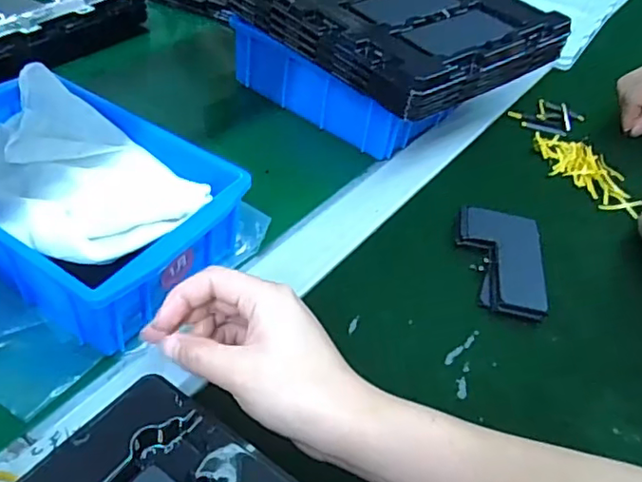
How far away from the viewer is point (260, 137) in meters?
0.567

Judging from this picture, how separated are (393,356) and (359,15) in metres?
0.295

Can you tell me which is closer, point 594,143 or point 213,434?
point 213,434

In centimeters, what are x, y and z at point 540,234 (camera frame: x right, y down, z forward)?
(16.8, -0.5, 45.4)

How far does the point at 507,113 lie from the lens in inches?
23.14

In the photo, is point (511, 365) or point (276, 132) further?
point (276, 132)

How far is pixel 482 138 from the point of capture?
1.804ft

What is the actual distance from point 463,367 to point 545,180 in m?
0.228

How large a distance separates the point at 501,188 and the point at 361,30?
174 millimetres

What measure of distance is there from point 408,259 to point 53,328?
0.243 metres

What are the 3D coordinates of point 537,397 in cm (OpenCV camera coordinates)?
(13.1, 9.6, 35.7)

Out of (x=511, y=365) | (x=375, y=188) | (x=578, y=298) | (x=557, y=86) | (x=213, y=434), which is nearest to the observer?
(x=213, y=434)

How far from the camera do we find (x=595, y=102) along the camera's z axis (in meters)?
0.618

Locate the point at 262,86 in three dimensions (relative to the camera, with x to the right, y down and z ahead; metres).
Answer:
(-0.056, -0.146, 0.560)

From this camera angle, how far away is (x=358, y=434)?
268 mm

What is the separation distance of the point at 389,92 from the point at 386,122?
0.049 metres

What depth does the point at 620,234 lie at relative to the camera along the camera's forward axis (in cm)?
48.1

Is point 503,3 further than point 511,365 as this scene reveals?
Yes

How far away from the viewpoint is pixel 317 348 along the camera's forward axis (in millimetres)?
284

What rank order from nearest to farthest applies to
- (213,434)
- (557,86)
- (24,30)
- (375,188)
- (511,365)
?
1. (213,434)
2. (511,365)
3. (375,188)
4. (24,30)
5. (557,86)

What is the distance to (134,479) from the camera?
234mm

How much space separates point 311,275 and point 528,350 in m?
0.150

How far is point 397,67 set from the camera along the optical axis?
44.2 cm
